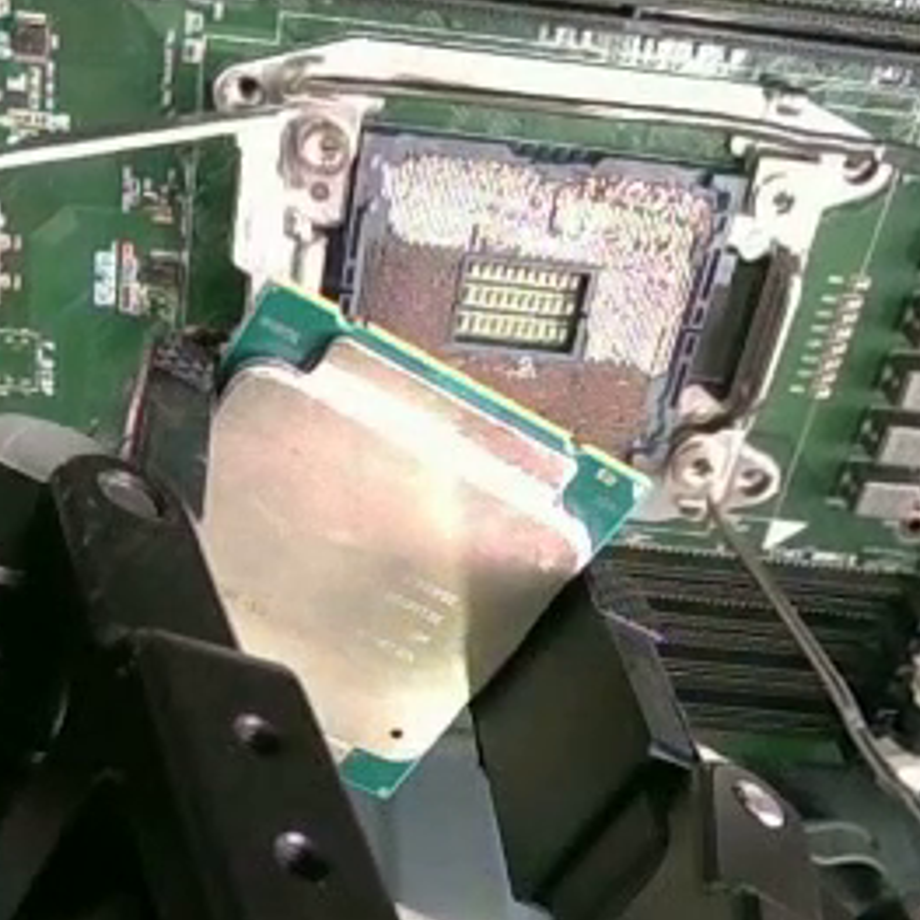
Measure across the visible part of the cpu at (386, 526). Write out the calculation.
Real size ≈ 4.3 cm
Edge pixels: (224, 383), (517, 643)
Apparent size = √((517 − 224)² + (643 − 383)²) = 392 px
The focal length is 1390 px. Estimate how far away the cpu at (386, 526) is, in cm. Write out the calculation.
Depth = focal length × real size / apparent size = 1390 × 4.3 / 392 = 15.2 cm
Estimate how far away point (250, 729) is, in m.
0.09
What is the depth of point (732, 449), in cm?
23.2
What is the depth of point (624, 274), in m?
0.22
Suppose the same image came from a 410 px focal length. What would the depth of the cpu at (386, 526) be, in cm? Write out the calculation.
Depth = focal length × real size / apparent size = 410 × 4.3 / 392 = 4.5 cm
